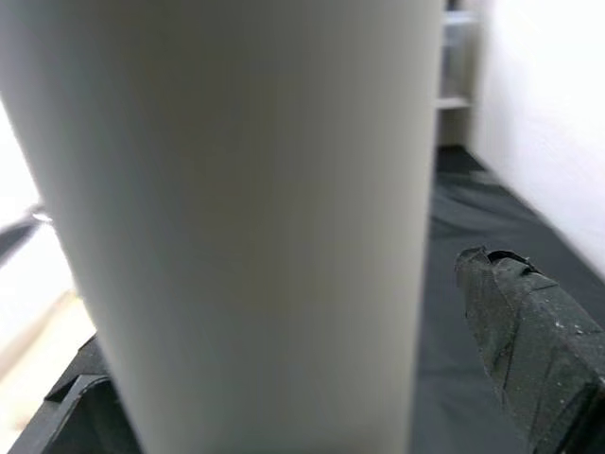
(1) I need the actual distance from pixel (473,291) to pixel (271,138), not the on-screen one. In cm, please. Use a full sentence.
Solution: The vector from pixel (473,291) to pixel (271,138) has a length of 6.8 cm.
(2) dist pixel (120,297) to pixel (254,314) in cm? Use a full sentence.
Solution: The distance from pixel (120,297) to pixel (254,314) is 1.6 cm.
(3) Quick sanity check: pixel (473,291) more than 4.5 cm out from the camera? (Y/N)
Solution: Y
